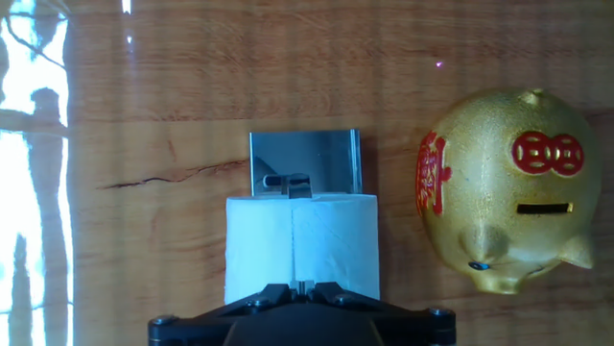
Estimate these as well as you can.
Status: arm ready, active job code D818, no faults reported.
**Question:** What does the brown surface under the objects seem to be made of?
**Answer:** Wood, or a wood-look material

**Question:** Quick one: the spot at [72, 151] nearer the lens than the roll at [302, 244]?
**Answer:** No

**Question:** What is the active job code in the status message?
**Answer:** D818

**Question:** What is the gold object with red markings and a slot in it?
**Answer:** It is a piggy bank.

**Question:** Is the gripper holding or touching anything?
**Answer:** The gripper's jaws are over the white roll-like object and seem to be touching it, though a firm grip isn't clear.

